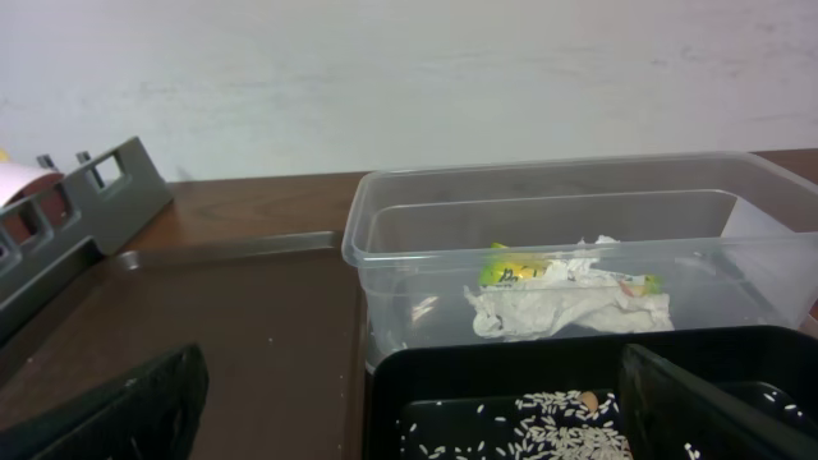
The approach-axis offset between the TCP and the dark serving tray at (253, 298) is 24.8 centimeters.
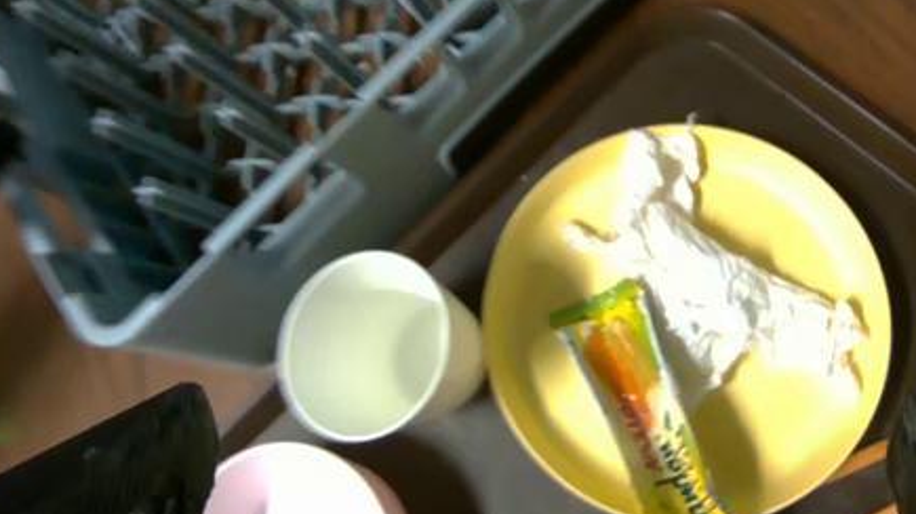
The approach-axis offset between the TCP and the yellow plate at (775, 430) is 16.4 centimeters.
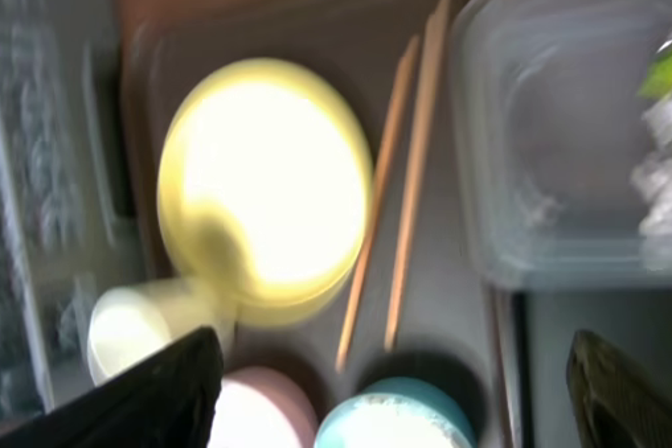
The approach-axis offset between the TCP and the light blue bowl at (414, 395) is 13.8 centimeters.
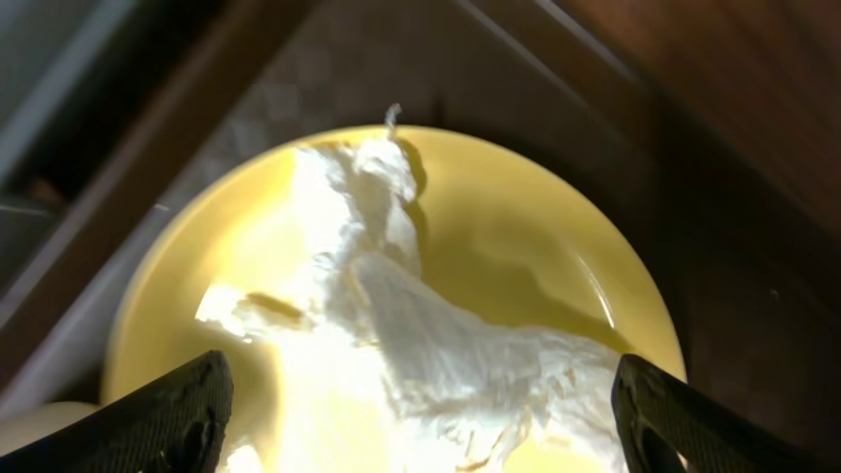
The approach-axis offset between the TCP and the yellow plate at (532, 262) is 6.0 centimeters.
